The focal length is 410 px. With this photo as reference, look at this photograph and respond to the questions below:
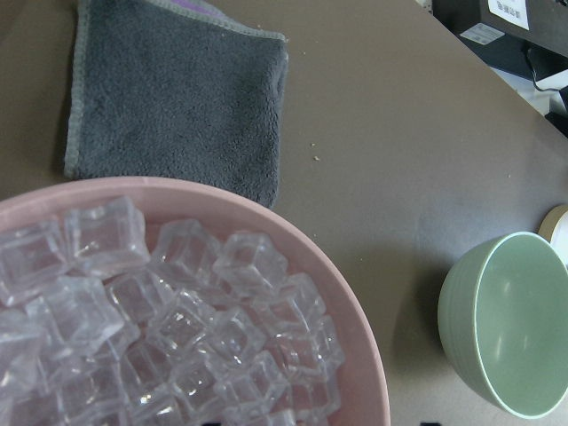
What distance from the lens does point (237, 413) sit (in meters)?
0.187

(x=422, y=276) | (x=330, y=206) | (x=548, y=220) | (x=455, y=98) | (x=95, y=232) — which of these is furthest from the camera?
(x=548, y=220)

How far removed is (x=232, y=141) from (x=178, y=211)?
101 mm

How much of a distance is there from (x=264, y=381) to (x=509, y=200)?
327mm

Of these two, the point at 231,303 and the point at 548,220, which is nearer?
the point at 231,303

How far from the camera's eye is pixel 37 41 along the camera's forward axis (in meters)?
0.219

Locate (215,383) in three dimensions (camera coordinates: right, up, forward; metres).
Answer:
(-0.032, -0.079, 0.188)

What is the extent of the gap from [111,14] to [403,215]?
0.808 feet

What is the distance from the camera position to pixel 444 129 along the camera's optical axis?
1.213 ft

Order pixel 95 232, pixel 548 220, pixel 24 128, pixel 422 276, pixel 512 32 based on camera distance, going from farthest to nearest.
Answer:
1. pixel 512 32
2. pixel 548 220
3. pixel 422 276
4. pixel 24 128
5. pixel 95 232

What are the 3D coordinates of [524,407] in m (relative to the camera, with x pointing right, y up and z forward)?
(0.174, -0.142, 0.297)

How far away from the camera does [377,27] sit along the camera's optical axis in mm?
345

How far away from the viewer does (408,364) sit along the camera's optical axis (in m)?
0.315

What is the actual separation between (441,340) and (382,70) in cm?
22.1

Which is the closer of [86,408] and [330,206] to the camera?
[86,408]

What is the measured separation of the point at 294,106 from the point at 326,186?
62 millimetres

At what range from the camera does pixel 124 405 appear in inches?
6.91

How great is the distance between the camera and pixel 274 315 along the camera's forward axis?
18.8 centimetres

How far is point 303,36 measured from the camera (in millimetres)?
307

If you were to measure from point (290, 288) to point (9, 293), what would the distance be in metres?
0.107

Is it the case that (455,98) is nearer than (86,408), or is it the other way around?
(86,408)

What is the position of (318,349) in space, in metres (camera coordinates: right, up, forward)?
(0.015, -0.064, 0.191)

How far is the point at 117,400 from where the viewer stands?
174 mm
